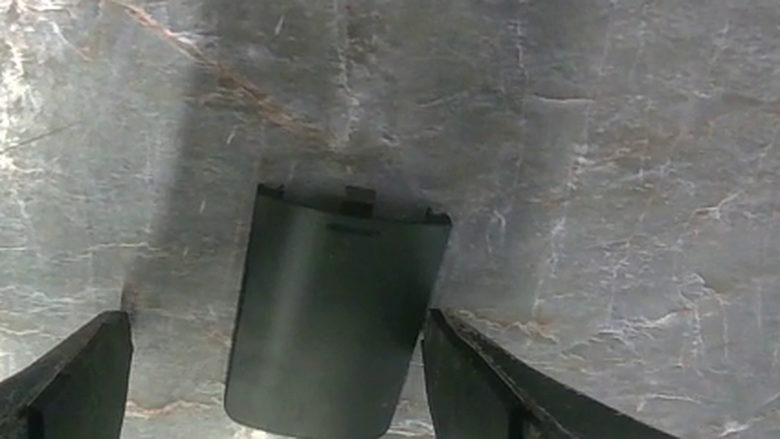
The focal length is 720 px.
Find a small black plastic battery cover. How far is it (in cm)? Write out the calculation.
Location: (338, 281)
Edge pixels: (239, 298), (418, 328)
Span in the image = √((418 − 239)² + (328 − 298)²) = 181 px
True span ≈ 3.8 cm
Depth = focal length × true span / span in the image = 720 × 3.8 / 181 = 15.1 cm
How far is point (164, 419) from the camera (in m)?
0.17
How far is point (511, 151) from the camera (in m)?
0.14
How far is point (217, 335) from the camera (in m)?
0.16
